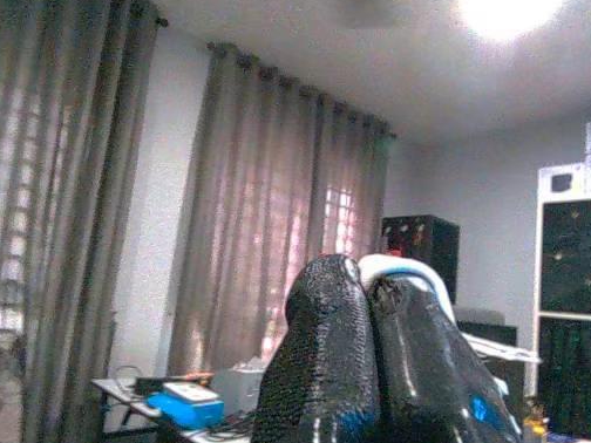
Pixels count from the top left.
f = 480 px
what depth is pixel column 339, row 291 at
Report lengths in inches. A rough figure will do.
approx. 3 inches
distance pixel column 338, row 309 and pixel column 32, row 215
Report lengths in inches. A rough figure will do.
approx. 72 inches
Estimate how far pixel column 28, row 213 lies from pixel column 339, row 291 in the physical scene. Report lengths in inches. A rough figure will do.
approx. 71 inches
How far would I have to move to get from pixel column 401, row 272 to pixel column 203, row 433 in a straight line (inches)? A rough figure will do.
approx. 58 inches
